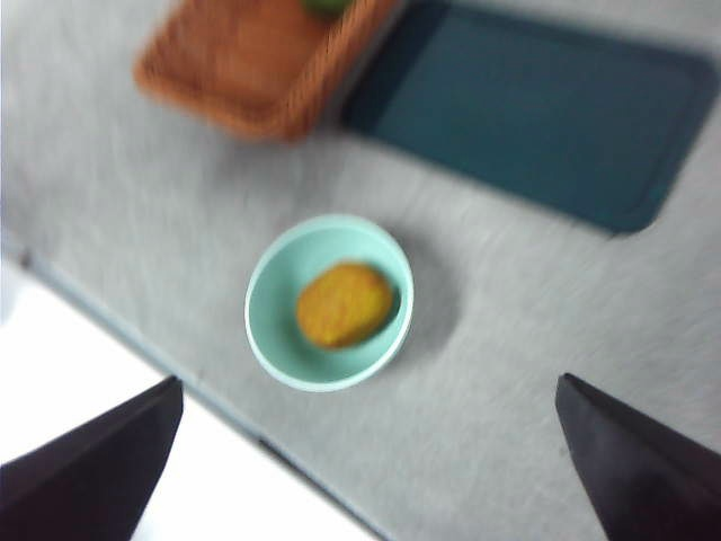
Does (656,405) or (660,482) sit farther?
(656,405)

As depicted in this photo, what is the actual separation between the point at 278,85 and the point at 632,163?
1.014ft

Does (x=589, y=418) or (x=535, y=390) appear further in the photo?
(x=535, y=390)

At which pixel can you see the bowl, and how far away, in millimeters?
[281, 338], 373 millimeters

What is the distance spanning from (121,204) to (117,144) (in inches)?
2.88

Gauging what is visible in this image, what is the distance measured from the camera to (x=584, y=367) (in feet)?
1.090

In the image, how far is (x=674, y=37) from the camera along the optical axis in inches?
15.40

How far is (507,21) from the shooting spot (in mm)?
434

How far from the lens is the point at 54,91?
1.906ft

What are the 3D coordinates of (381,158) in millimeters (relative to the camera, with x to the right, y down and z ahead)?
(10, -94, 429)

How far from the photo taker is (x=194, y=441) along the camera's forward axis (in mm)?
395

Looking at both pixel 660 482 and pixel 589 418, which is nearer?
pixel 660 482

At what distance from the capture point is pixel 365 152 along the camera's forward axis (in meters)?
0.435

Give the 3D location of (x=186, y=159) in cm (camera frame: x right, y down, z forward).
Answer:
(-17.6, -10.6, 49.0)

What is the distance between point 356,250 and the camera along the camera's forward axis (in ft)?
1.254

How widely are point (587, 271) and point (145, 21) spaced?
1.777 ft

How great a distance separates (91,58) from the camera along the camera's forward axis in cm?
58.3

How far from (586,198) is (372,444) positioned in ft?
0.756
